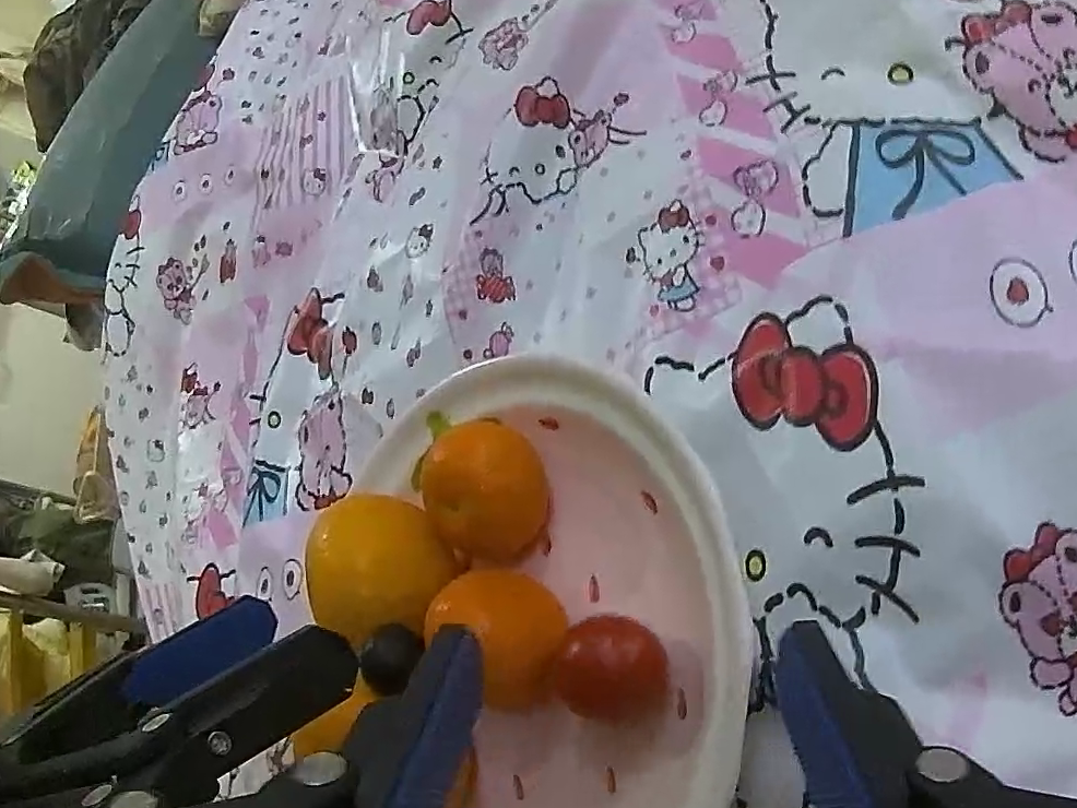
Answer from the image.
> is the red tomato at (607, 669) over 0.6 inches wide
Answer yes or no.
yes
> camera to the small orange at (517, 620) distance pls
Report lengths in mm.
~186 millimetres
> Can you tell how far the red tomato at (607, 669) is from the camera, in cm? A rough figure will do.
~17 centimetres
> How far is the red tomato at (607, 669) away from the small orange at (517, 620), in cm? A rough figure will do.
~3 centimetres
